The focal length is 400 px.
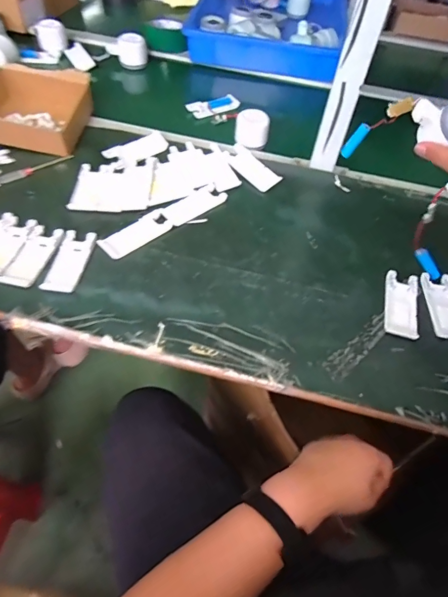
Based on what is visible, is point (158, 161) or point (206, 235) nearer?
point (206, 235)

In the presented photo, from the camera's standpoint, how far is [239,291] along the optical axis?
0.53m

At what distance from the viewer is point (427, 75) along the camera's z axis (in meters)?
1.10

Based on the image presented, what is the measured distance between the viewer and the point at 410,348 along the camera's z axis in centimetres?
49.1

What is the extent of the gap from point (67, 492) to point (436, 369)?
3.188 ft

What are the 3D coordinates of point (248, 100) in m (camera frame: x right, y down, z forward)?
(0.057, -0.464, 0.925)

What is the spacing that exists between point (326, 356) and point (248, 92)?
2.303 feet

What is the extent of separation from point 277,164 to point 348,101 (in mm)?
145

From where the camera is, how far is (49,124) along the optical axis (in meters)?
0.71

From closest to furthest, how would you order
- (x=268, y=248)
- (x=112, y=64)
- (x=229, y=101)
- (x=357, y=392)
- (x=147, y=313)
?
1. (x=357, y=392)
2. (x=147, y=313)
3. (x=268, y=248)
4. (x=229, y=101)
5. (x=112, y=64)

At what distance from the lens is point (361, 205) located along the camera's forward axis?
0.64 metres

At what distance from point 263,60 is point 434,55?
52.7 cm

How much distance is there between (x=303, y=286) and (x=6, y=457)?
37.44 inches

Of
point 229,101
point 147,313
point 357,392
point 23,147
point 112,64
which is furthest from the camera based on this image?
point 112,64

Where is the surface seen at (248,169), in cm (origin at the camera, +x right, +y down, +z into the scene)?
(4.1, -21.8, 66.8)

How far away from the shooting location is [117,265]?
0.54m

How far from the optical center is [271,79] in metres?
0.88

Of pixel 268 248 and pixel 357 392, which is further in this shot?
pixel 268 248

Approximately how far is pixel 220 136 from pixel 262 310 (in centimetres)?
40.6

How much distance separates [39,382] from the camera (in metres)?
1.11

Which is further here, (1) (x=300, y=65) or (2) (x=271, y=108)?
(2) (x=271, y=108)

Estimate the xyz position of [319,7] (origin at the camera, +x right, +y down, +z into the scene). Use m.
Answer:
(0.269, -0.820, 1.114)

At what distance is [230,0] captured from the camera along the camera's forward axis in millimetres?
1131
